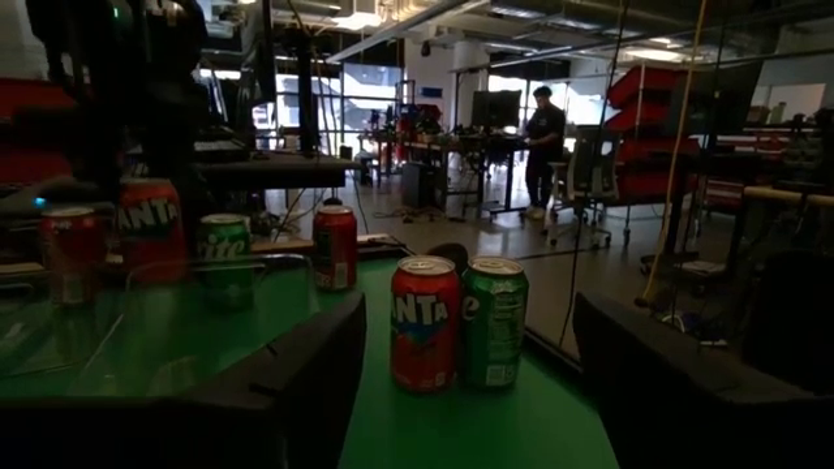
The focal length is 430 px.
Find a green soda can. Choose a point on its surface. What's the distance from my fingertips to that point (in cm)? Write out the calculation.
Where the fingertips would meet: pixel (460, 309), depth ≈ 10.9 cm
Green soda can: pixel (224, 245), depth ≈ 53.6 cm
Forward = object depth - fingertip depth = 53.6 - 10.9 = 42.7 cm
Right of the fingertips ≈ -25.8 cm
Down from the fingertips ≈ -0.8 cm
Total distance = √(forward² + right² + down²) = √(42.7² + (-25.8)² + (-0.8)²) = 49.9 cm
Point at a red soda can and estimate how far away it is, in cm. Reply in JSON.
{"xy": [71, 226], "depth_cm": 48.0}
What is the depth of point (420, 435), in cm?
35.8
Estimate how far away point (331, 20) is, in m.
5.16
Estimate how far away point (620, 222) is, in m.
4.75
